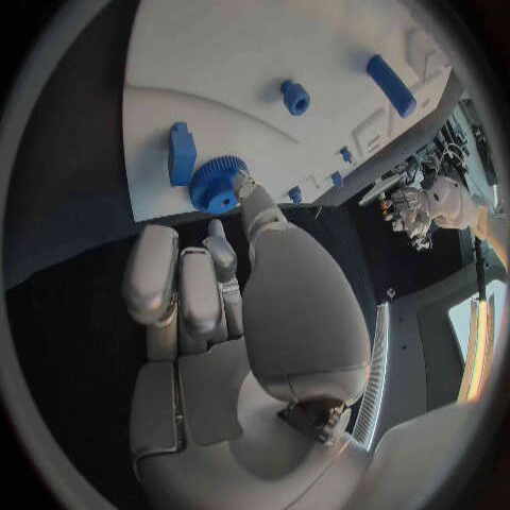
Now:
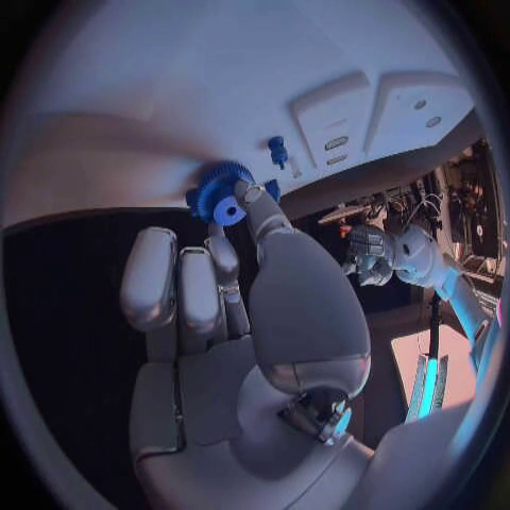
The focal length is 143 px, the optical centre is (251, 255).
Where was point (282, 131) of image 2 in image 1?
[348, 143]
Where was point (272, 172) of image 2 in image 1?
[337, 166]
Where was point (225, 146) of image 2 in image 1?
[323, 156]
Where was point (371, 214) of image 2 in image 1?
[408, 180]
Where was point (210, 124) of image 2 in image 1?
[322, 147]
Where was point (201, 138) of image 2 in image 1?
[315, 154]
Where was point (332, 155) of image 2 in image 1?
[371, 147]
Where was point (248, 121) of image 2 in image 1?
[336, 143]
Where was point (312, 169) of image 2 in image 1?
[361, 158]
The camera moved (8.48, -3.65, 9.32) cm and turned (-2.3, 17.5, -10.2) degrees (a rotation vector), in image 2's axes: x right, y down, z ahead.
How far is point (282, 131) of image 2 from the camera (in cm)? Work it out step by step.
Match in image 1: (348, 143)
Lens distortion: too large to triangulate
Depth ≈ 9.4 cm
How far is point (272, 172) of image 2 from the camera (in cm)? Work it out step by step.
Match in image 1: (337, 166)
Lens distortion: too large to triangulate
Depth ≈ 16.2 cm
